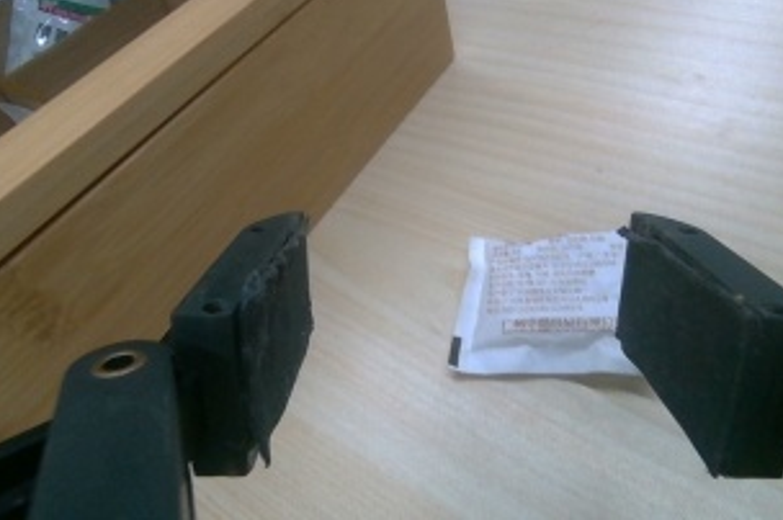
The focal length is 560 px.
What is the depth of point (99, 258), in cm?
14.5
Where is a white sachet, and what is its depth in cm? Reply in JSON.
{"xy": [539, 302], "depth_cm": 16.7}
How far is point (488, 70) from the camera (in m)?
0.265
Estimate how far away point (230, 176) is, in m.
0.175
